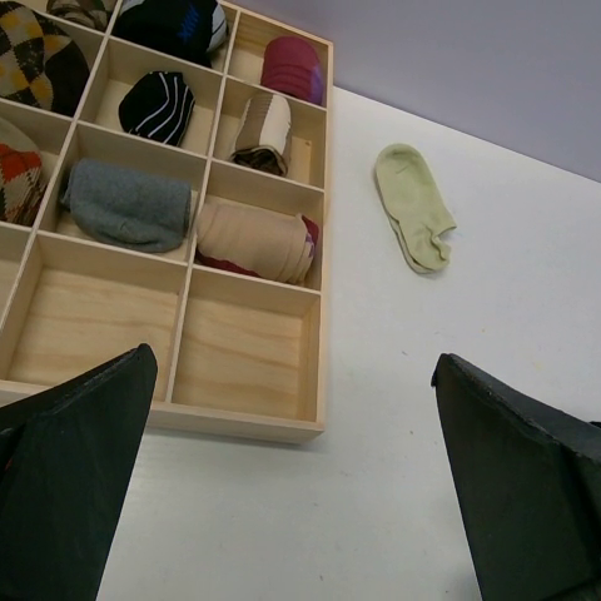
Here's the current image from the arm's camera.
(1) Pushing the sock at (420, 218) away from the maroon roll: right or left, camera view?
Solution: right
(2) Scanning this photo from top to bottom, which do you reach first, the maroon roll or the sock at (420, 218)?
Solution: the maroon roll
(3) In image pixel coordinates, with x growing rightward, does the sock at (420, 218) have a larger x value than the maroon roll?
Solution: yes
